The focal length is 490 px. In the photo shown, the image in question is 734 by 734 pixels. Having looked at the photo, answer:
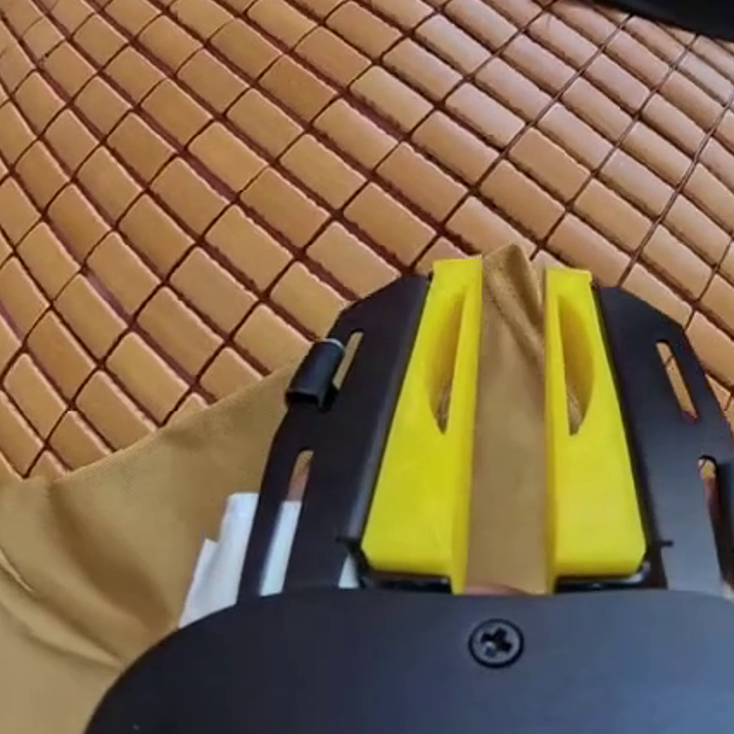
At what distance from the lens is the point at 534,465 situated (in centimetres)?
21.4

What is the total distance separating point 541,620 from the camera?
0.171 feet

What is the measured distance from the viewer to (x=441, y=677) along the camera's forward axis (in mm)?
51

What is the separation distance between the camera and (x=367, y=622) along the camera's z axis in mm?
57

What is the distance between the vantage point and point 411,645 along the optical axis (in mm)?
54

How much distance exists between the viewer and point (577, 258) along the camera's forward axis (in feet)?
0.721
